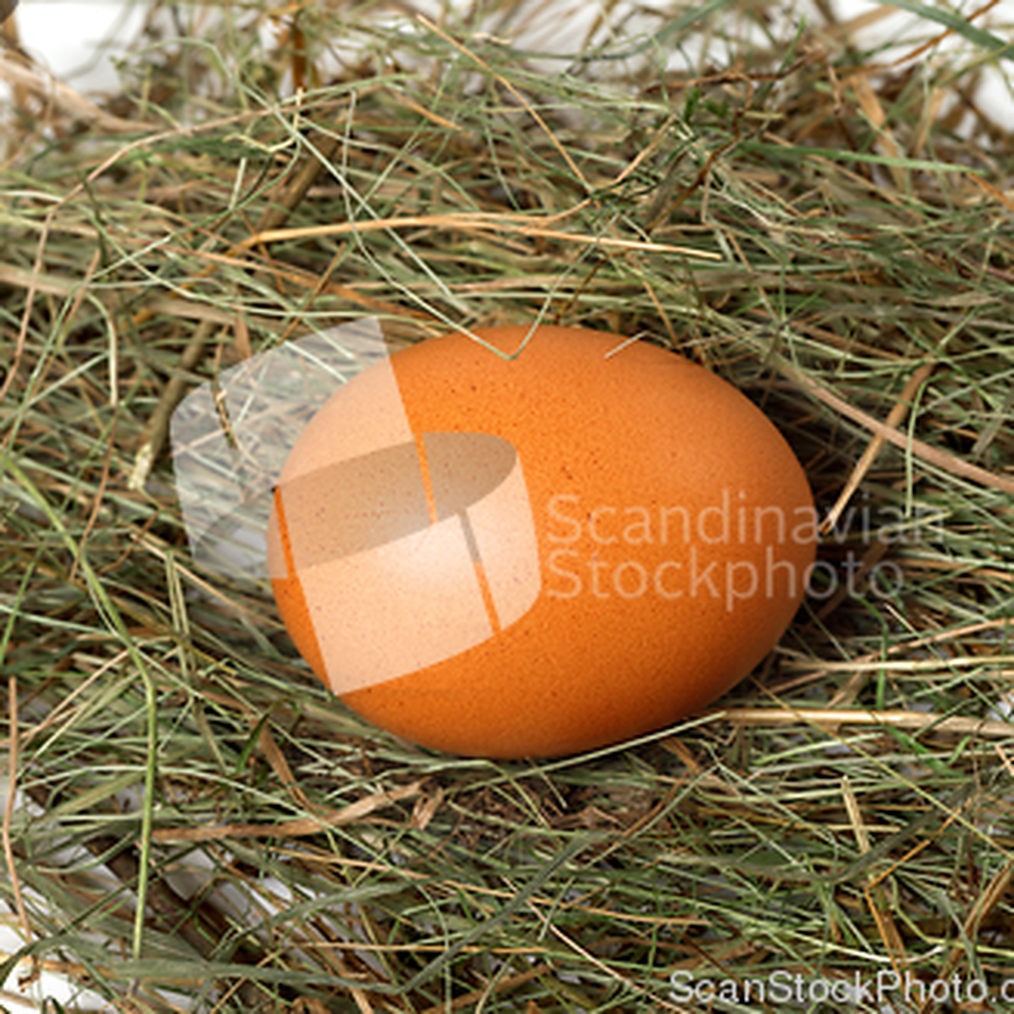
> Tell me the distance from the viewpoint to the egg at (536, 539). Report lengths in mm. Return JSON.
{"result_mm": 132}
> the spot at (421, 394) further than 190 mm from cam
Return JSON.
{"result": false}
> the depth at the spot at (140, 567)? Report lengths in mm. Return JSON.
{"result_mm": 169}
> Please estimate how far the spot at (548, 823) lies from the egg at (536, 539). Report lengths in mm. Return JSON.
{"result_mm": 41}
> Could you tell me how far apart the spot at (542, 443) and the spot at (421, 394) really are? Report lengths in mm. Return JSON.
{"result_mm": 15}
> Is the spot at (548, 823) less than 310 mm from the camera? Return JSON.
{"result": true}
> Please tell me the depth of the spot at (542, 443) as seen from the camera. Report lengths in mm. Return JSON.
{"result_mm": 135}
